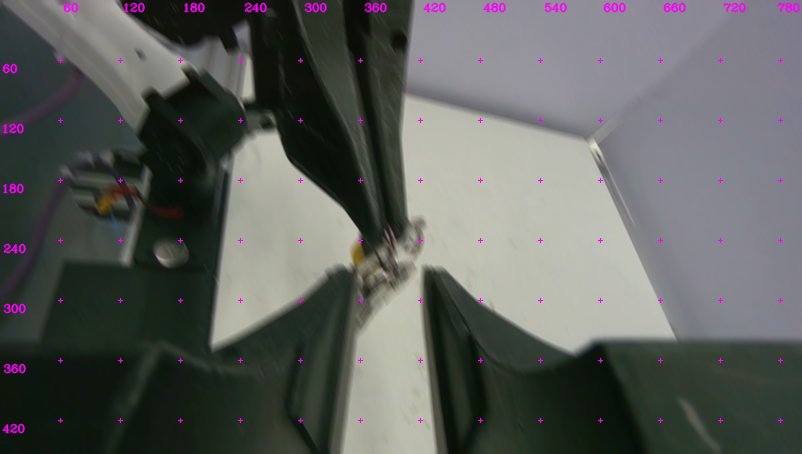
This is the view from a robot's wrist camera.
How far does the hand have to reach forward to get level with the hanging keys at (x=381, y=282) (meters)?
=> 0.008 m.
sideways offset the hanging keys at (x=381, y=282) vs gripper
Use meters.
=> Left 0.004 m.
